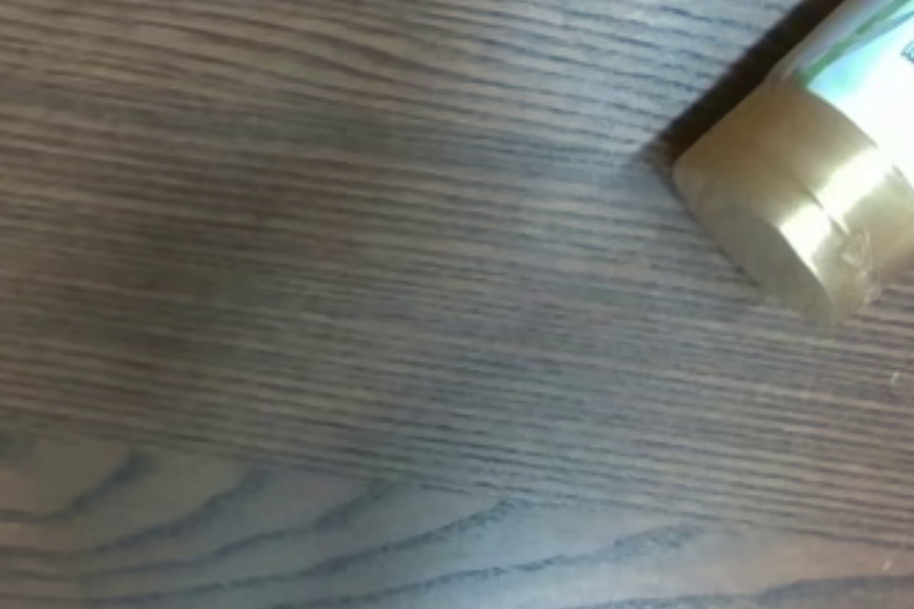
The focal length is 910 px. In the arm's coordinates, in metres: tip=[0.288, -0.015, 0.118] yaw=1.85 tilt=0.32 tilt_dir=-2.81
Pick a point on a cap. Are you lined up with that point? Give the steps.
Cap: pixel (804, 201)
Going straight down, the gripper lands at: (447, 301)
Offset right in the image ≈ 0.067 m
Offset up in the image ≈ 0.031 m
Image right, in the arm's axes = (cos(yaw), sin(yaw)) = (cos(1.85), sin(1.85)) = (-0.276, 0.961)
Image up, in the arm's axes = (-sin(yaw), cos(yaw)) = (-0.961, -0.276)
Move = offset right * image right + offset up * image up = 0.067 * (-0.276, 0.961) + 0.031 * (-0.961, -0.276) = (-0.048, 0.056) m
Target = tip + move = (0.288, -0.015) + (-0.048, 0.056) = (0.240, 0.041) m
Length of the move = sqrt((-0.048)^2 + 0.056^2) = 0.074 m
Lined up (within 0.02 m)? 0.074 >= 0.02, so no
